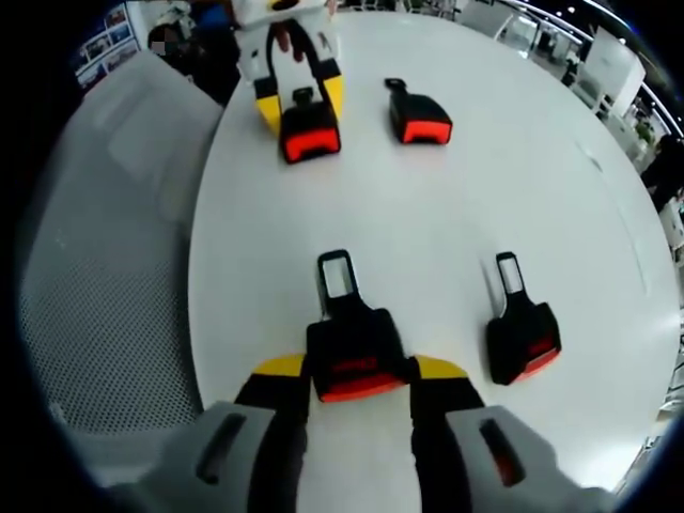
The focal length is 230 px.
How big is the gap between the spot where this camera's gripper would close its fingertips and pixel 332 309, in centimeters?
3.7

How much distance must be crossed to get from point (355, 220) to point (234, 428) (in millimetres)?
143

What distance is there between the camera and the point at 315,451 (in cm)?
10.4

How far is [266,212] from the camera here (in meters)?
0.17

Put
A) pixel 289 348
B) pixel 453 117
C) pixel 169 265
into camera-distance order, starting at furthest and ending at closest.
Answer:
pixel 453 117 > pixel 169 265 > pixel 289 348

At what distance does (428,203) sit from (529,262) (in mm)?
99

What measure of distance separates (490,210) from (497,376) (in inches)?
5.10

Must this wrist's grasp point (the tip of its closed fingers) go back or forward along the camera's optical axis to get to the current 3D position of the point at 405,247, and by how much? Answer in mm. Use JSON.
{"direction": "forward", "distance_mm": 26}

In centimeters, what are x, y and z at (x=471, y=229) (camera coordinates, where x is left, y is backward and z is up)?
(-9.1, -15.5, 2.3)

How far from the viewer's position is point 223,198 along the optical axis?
17.6 cm

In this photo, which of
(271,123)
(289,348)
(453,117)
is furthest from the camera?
(453,117)

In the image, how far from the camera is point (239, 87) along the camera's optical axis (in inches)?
10.79

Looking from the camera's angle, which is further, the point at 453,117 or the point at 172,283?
the point at 453,117

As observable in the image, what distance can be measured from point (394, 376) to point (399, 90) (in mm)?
303

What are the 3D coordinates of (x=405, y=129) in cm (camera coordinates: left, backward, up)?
(-4.6, -17.0, 11.4)

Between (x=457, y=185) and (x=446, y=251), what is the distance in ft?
0.22

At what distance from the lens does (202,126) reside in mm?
219

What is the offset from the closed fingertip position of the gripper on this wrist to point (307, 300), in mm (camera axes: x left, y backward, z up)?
(33, -15, 35)

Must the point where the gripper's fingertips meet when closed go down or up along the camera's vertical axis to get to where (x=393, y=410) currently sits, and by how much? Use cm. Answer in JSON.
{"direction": "down", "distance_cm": 3.0}

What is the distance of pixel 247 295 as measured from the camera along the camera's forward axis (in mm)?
143

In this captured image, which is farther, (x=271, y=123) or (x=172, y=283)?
(x=271, y=123)

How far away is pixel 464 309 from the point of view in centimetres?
13.4

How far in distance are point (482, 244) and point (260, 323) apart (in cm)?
16.8

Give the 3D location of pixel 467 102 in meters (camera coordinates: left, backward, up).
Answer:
(-0.159, -0.226, 0.219)

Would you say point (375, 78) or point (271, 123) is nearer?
point (271, 123)

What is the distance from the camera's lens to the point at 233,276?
14.8cm

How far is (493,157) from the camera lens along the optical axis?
184 mm
